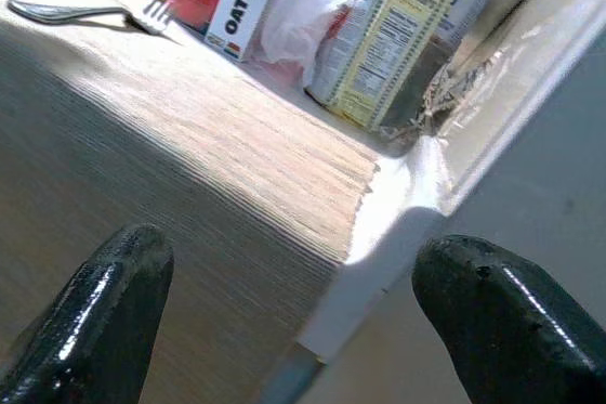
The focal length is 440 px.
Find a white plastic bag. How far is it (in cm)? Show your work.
Location: (304, 10)
Opposite edges: (273, 2), (326, 30)
Span in pixels = sqrt((326 - 273)^2 + (30 - 2)^2) = 60 px
True span ≈ 6.2 cm
Depth = focal length * true span / span in pixels = 440 * 6.2 / 60 = 45.5 cm
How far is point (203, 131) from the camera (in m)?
0.204
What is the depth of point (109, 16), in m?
0.330
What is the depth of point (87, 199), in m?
0.187
